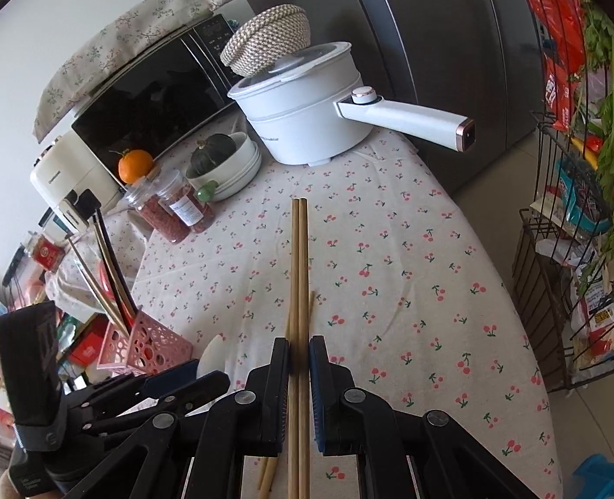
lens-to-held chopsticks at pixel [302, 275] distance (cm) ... 14.1
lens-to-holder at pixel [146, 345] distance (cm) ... 25.0
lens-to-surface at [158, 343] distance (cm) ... 26.8
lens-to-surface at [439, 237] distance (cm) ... 28.0
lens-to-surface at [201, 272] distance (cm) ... 40.9
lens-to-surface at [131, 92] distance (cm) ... 44.8
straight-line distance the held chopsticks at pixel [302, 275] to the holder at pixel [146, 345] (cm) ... 22.8
